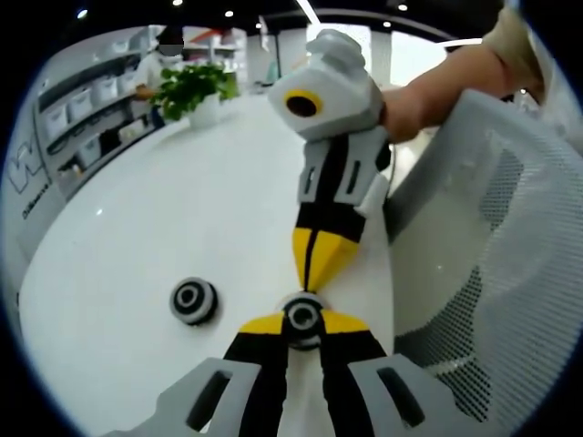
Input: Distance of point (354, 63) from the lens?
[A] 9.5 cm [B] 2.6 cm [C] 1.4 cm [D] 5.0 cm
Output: A
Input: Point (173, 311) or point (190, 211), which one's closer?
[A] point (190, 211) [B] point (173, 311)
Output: B
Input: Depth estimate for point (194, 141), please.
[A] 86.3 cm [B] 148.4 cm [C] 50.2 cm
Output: C
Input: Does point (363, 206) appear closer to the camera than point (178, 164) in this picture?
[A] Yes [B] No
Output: A
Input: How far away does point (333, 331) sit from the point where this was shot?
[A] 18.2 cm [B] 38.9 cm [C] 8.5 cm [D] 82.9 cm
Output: C
